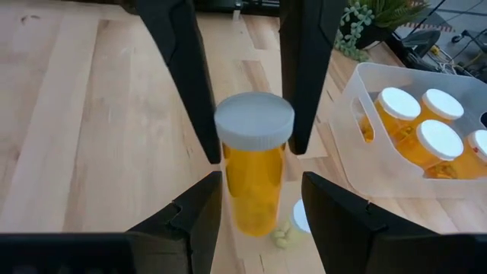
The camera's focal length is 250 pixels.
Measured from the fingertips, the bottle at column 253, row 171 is 1.2 in away.
